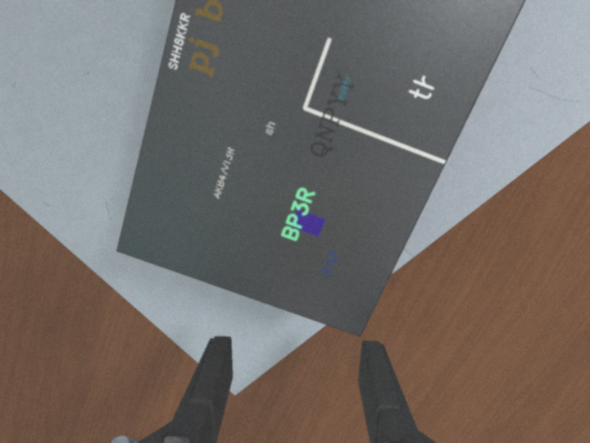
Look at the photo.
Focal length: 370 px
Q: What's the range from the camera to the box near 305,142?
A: About 11.7 centimeters.
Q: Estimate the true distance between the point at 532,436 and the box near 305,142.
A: About 25.8 centimeters.
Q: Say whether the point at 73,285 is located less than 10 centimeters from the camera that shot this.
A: No.
